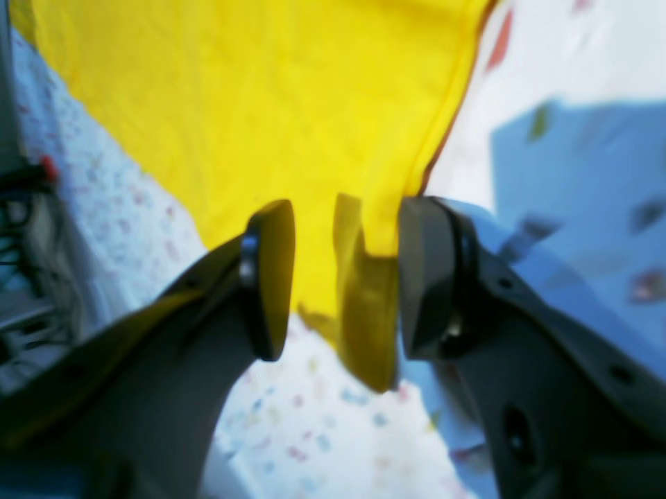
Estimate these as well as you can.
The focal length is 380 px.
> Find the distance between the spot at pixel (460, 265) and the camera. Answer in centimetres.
Estimated at 8.2 centimetres.
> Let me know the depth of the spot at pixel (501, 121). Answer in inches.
About 3.4 inches.
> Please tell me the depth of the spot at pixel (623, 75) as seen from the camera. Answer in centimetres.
That's 6.7 centimetres.
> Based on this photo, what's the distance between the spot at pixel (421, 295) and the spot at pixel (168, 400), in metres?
Approximately 0.055 metres.
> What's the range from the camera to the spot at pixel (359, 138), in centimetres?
11.4 centimetres from the camera.
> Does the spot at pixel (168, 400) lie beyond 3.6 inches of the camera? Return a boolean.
False
